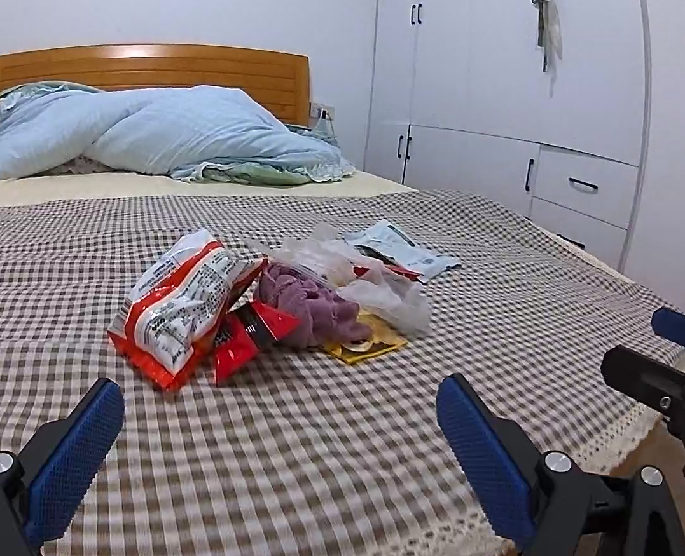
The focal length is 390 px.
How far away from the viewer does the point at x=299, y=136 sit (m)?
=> 1.248 metres, roughly.
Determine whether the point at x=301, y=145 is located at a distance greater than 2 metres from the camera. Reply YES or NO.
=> NO.
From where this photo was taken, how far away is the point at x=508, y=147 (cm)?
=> Its depth is about 140.5 centimetres.
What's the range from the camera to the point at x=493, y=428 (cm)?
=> Roughly 8.7 centimetres from the viewpoint.
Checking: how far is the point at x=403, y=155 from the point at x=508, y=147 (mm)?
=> I'd say 722 millimetres.
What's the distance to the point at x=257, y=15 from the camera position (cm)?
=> I'd say 177.0 centimetres.
